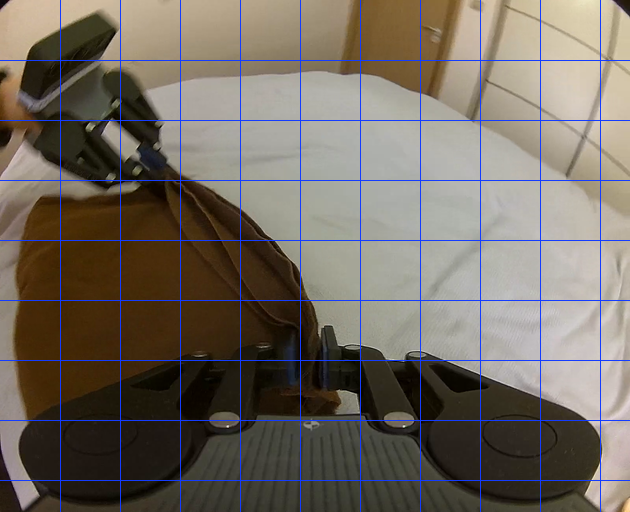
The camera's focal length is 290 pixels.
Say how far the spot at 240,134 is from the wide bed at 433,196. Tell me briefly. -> I get 34.8 cm.
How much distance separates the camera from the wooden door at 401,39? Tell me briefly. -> Somewhere near 153.8 cm.
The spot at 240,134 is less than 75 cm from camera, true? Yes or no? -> yes
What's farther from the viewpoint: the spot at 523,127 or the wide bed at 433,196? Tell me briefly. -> My answer is the spot at 523,127.
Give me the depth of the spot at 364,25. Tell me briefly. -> Its depth is about 163.6 cm.
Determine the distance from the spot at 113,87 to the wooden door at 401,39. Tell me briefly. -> approx 210.6 cm
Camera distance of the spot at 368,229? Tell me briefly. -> Looks like 35.0 cm.
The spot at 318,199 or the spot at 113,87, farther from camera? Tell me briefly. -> The spot at 318,199 is the more distant one.
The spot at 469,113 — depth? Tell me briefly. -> 160.7 cm from the camera.
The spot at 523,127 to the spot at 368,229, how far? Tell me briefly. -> They're about 187.7 cm apart.
